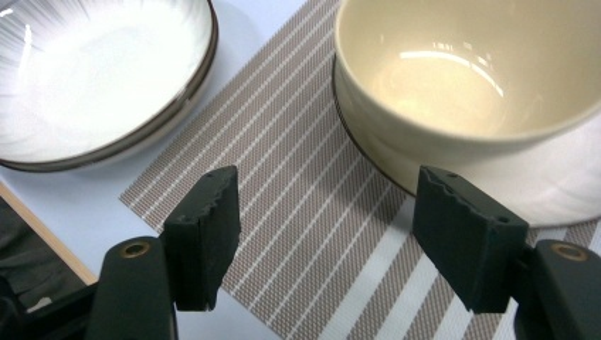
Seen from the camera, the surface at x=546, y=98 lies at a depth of 15.8 cm.
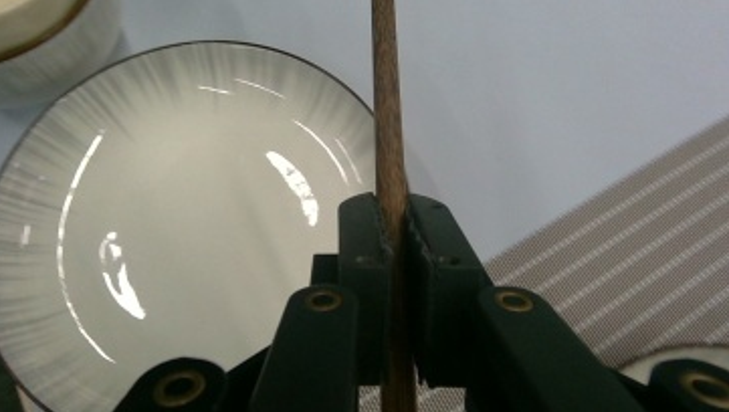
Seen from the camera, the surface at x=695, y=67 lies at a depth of 28.5 cm.
